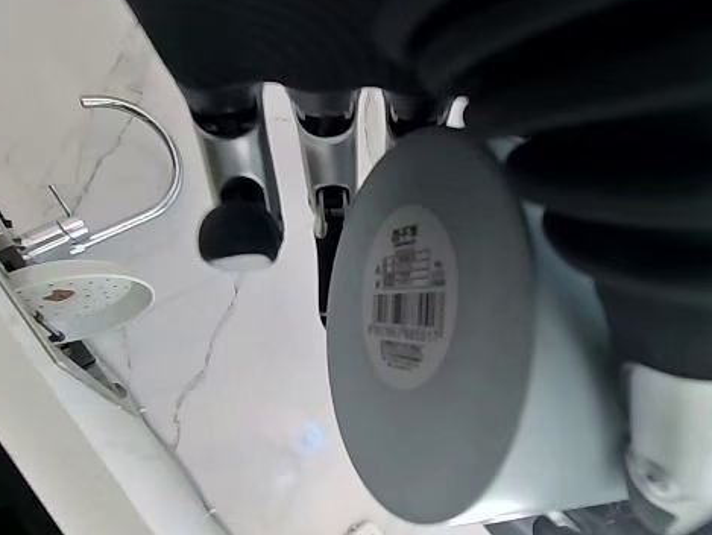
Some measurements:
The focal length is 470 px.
measured distance the point at <513, 327> to the point at <697, 423> (cm): 2.9
measured distance the point at <573, 316> to the point at <428, 184> (cm): 4.0
measured distance the point at <381, 304> to the point at <516, 374> (cm): 4.2
farther one between the point at <381, 304> and the point at <486, 145>: point at <381, 304>
the point at <428, 184> vs the point at <573, 316> closest: point at <573, 316>
the point at <513, 327> depth estimate (cm): 7.1
estimated depth of the point at <697, 423> (cm): 6.1
depth of the point at <516, 374> (cm): 6.9
